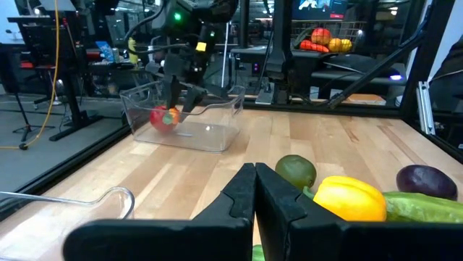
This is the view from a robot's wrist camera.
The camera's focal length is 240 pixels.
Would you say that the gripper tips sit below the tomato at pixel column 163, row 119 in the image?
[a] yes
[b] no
a

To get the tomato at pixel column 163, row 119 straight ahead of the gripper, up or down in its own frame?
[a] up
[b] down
b

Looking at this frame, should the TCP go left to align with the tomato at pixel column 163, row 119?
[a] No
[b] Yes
b

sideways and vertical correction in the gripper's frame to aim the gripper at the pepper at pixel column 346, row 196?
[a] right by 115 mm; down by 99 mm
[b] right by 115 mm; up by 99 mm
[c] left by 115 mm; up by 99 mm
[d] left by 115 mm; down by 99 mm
a

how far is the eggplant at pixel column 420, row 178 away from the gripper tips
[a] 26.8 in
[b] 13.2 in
b

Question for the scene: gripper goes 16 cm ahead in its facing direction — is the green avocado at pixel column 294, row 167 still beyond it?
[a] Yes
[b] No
a

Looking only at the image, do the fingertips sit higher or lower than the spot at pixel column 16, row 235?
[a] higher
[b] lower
a

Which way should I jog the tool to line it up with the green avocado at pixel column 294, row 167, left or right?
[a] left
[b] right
b

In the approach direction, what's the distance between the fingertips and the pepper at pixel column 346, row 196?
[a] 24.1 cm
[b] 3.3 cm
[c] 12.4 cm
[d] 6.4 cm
c

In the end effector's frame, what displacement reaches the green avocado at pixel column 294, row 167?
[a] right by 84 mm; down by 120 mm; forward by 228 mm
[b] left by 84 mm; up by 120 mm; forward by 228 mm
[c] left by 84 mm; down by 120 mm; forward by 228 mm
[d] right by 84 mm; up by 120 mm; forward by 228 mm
a

